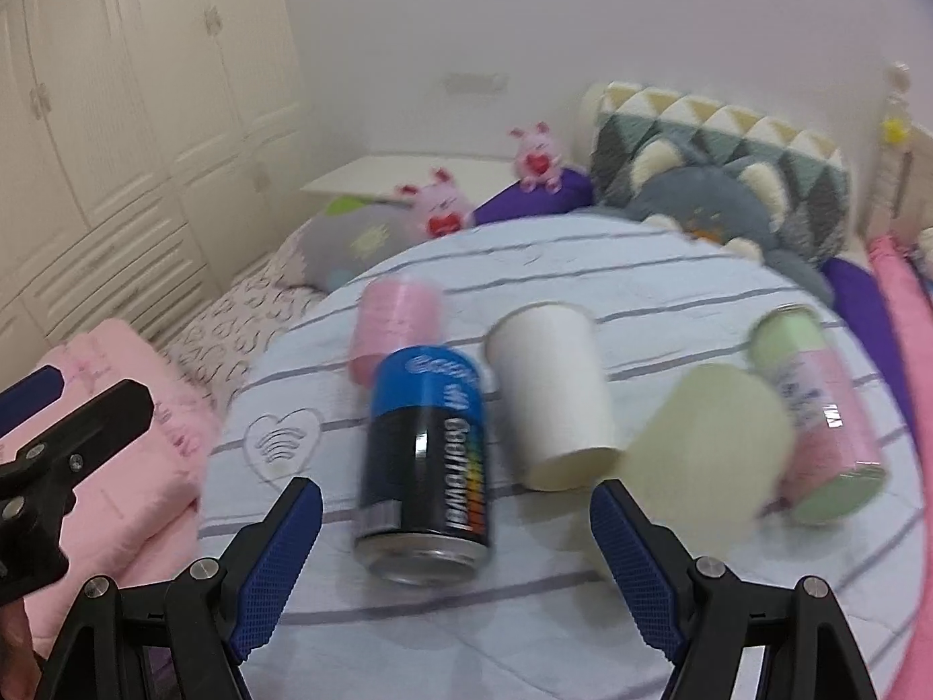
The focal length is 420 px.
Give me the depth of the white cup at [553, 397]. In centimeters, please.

Approx. 20.1 centimeters.

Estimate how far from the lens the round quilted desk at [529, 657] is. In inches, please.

Approx. 6.2 inches.

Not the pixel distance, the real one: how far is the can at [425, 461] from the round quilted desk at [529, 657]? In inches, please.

Approx. 4.1 inches.

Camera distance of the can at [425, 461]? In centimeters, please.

Approx. 17.5 centimeters.

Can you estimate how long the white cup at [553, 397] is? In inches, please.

Approx. 4.0 inches.

